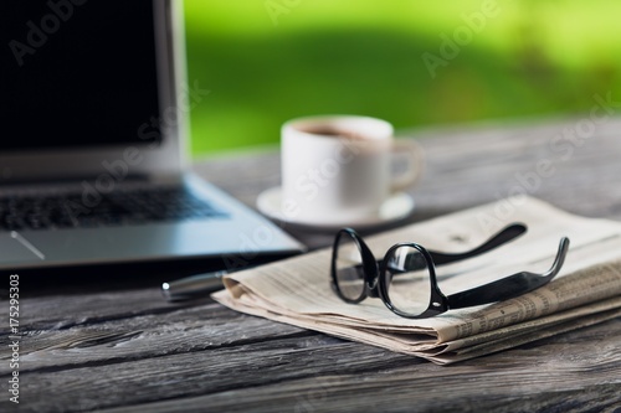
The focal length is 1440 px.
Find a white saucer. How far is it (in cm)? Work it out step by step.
Position in the image: (380, 218)
Edges: (258, 210), (410, 213)
Apparent span = sqrt((410 - 258)^2 + (213 - 210)^2) = 152 px
Physical span: about 12.5 cm
Depth = focal length * physical span / apparent span = 1440 * 12.5 / 152 = 118.4 cm
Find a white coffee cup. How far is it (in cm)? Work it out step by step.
Position in the image: (342, 168)
Edges: (282, 179), (421, 154)
Apparent span = sqrt((421 - 282)^2 + (179 - 154)^2) = 141 px
Physical span: about 11.4 cm
Depth = focal length * physical span / apparent span = 1440 * 11.4 / 141 = 116.4 cm
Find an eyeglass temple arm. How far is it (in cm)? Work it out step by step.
Position in the image: (456, 257)
Edges: (378, 264), (525, 231)
Apparent span = sqrt((525 - 378)^2 + (264 - 231)^2) = 151 px
Physical span: about 10.9 cm
Depth = focal length * physical span / apparent span = 1440 * 10.9 / 151 = 103.9 cm
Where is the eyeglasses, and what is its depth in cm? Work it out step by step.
Position in the image: (420, 275)
Edges: (330, 273), (557, 273)
Apparent span = 557 - 330 = 227 px
Physical span: about 15.3 cm
Depth = focal length * physical span / apparent span = 1440 * 15.3 / 227 = 97.1 cm
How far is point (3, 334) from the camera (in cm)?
93.5
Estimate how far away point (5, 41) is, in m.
1.167
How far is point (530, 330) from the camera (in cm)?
93.7
